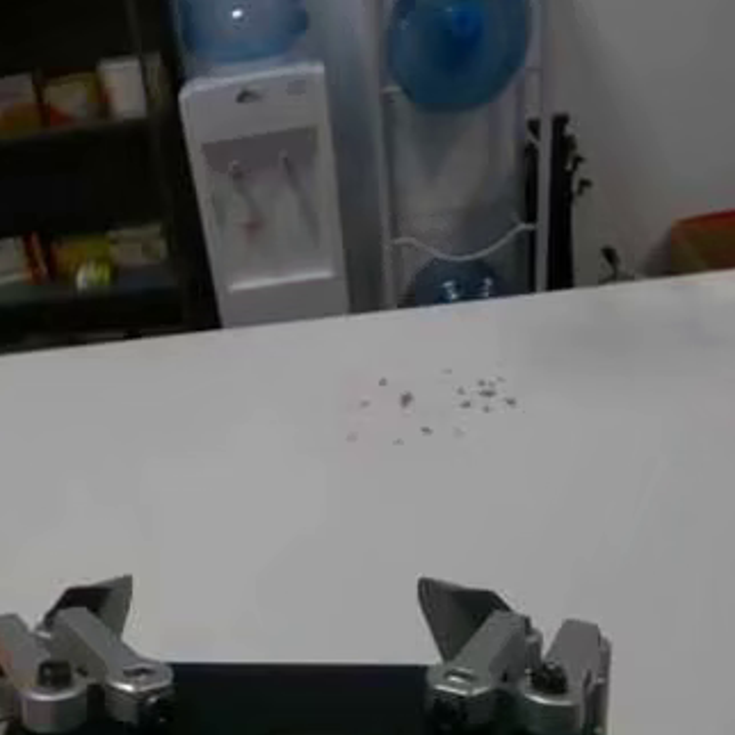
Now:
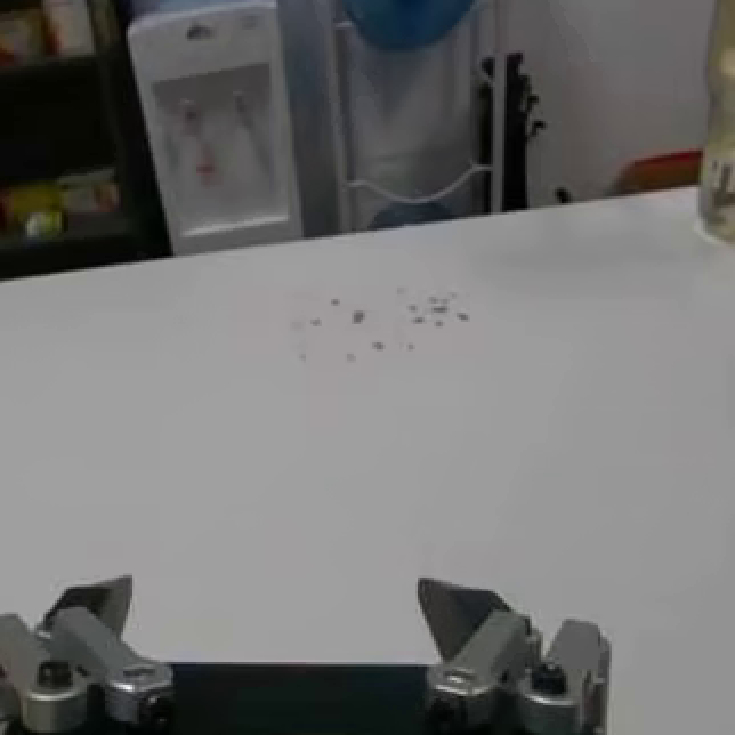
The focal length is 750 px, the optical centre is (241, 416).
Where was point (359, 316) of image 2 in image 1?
[407, 398]
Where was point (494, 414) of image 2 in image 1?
[543, 508]
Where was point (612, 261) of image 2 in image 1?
[663, 346]
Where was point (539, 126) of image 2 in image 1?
[585, 185]
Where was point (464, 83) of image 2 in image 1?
[509, 142]
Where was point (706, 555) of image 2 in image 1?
out of view
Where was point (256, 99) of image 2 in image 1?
[303, 159]
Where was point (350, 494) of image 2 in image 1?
[399, 588]
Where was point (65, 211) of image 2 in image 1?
[113, 263]
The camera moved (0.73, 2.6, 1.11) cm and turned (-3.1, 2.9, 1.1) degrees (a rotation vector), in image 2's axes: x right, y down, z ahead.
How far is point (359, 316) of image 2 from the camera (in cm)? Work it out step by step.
In image 1: (407, 398)
Lens distortion: small
With the camera's turn undone = (407, 398) rotated by (3.1, -2.9, -1.1) degrees = (367, 355)
Parallax in y = 355 - 316 = 39 px
Pixels from centre = 355 - 416 = -61 px
Depth = (focal length * move down - pixels from centre * move ahead) / parallax = (750 * 2.6 - (-61) * 1.11) / 39 = (1950 - (-67.71)) / 39 = 2017.71 / 39 = 51.7 cm
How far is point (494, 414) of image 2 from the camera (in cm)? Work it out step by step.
In image 1: (543, 508)
Lens distortion: small
With the camera's turn undone = (543, 508) rotated by (3.1, -2.9, -1.1) degrees = (500, 460)
Parallax in y = 460 - 414 = 46 px
Pixels from centre = 460 - 416 = 44 px
Depth = (focal length * move down - pixels from centre * move ahead) / parallax = (750 * 2.6 - 44 * 1.11) / 46 = (1950 - 48.84) / 46 = 1901.16 / 46 = 41.3 cm
